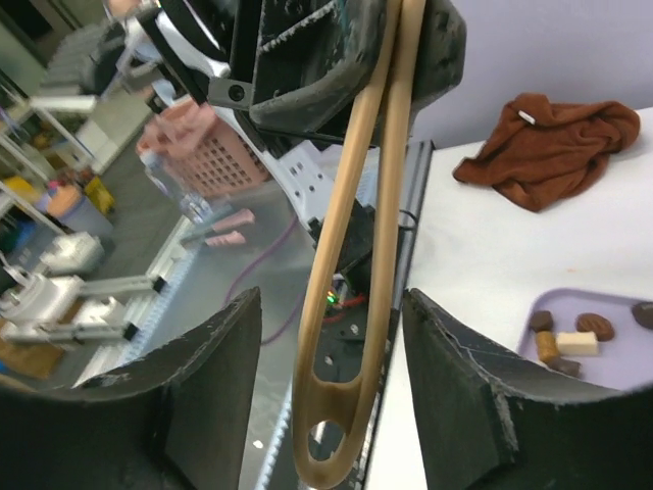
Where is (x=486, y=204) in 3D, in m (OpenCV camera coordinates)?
(0.230, -0.058, 0.631)

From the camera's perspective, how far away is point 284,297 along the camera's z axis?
69.5cm

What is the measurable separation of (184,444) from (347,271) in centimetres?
51.5

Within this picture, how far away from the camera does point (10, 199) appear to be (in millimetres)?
3386

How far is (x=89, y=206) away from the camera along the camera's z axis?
3208 millimetres

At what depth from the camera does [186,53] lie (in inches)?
17.69

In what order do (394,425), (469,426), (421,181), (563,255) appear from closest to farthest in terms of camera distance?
(469,426) → (394,425) → (563,255) → (421,181)

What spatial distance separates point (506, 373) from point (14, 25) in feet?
18.381

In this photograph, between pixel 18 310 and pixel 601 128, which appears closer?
pixel 601 128

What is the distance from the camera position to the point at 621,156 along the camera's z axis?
22.68 inches

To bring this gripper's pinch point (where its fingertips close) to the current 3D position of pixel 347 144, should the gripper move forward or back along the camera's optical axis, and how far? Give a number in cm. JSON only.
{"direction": "back", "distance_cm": 3.8}

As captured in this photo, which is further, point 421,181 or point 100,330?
point 100,330

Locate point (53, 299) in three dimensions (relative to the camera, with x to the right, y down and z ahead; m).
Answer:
(-0.580, 0.116, 0.943)

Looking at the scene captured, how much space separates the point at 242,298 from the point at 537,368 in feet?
0.265

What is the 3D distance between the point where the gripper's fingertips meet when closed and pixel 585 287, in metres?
0.439

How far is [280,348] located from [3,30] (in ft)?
16.896

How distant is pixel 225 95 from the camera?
0.162 metres

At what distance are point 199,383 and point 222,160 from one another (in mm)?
885

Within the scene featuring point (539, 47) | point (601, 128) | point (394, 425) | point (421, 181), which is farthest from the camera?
point (421, 181)

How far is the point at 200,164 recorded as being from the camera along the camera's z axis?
0.935 metres

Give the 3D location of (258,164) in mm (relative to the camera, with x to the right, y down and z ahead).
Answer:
(-142, -168, 928)

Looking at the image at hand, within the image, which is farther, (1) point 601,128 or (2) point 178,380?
(1) point 601,128

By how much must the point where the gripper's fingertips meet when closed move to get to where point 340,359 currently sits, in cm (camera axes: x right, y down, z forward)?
(1.6, 13.0, 41.5)

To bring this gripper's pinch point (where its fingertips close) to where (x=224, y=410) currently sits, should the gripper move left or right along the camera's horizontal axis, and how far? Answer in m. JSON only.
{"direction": "left", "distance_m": 0.024}

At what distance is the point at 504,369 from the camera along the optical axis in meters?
0.079

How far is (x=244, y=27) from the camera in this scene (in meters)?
0.173

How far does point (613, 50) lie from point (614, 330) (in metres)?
0.408
